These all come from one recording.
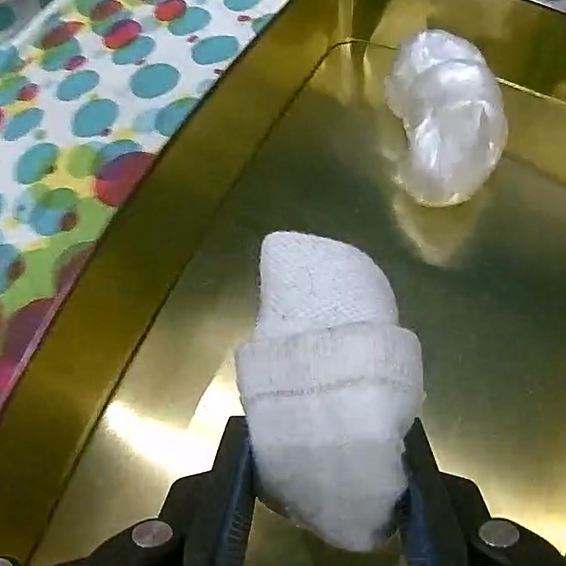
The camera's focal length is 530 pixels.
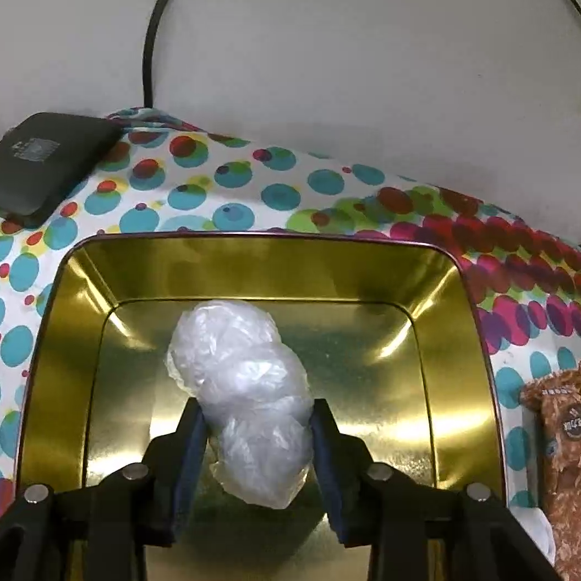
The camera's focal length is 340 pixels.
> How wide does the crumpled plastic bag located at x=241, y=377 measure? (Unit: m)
about 0.038 m
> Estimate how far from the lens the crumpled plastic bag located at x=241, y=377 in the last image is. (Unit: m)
about 0.108 m
